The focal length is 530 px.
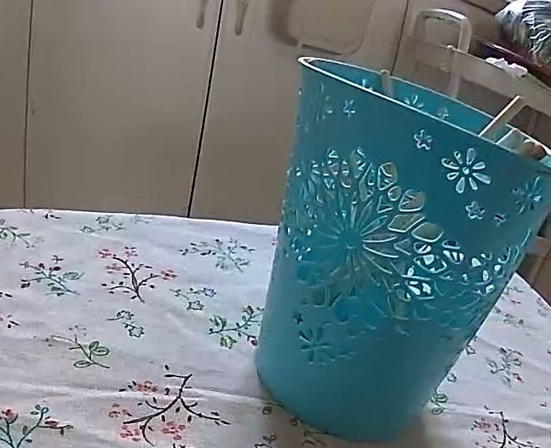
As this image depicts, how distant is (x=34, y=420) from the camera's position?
7.70 inches

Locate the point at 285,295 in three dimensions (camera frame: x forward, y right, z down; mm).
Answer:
(243, 5, 33)

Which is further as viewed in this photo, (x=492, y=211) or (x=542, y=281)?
(x=542, y=281)

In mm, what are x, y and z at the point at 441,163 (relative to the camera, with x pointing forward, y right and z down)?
(179, 59, -23)

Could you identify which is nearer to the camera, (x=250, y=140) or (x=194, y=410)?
(x=194, y=410)

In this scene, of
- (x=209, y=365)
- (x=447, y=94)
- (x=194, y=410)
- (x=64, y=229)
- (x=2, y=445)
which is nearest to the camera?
(x=2, y=445)

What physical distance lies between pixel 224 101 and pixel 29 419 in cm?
92.4

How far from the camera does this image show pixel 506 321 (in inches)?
16.17

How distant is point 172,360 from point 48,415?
0.075m

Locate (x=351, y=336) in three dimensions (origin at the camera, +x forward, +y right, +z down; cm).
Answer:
(22.1, 3.3, 4.7)

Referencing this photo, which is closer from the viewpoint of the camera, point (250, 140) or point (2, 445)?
point (2, 445)

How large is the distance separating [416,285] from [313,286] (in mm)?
46

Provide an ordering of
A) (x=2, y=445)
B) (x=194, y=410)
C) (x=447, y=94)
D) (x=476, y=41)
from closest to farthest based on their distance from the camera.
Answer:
1. (x=2, y=445)
2. (x=194, y=410)
3. (x=447, y=94)
4. (x=476, y=41)

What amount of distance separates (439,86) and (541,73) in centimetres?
20.3

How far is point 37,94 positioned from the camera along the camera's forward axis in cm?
98.4

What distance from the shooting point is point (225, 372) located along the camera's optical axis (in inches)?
10.37

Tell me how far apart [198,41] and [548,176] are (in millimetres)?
914

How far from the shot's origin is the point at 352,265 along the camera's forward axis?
0.210m

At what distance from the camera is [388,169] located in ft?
0.621

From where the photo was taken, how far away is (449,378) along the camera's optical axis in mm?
316

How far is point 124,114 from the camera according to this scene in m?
1.035

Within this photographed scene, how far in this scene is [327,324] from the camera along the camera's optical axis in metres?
0.225
